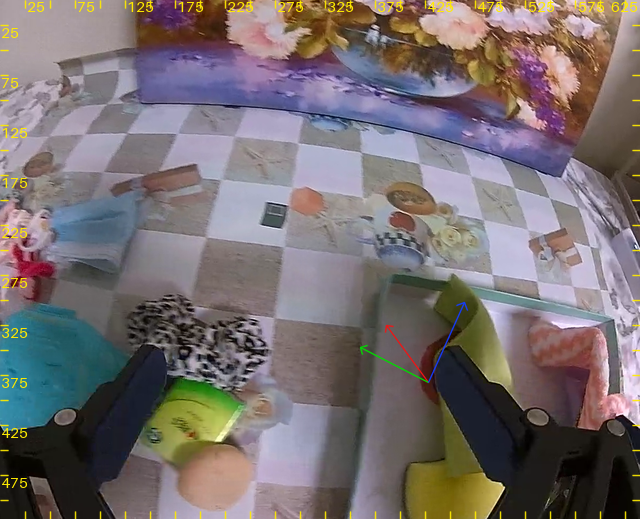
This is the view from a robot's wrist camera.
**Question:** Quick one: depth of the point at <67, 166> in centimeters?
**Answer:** 27.7 cm

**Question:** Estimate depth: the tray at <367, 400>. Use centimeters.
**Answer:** 21.0 cm

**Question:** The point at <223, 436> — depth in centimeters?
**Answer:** 17.8 cm

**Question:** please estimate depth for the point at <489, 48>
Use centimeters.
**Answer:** 27.5 cm

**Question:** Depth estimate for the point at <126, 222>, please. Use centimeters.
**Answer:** 23.6 cm

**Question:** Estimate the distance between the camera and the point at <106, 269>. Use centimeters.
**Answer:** 23.0 cm

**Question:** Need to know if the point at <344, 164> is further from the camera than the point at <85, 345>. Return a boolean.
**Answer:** true

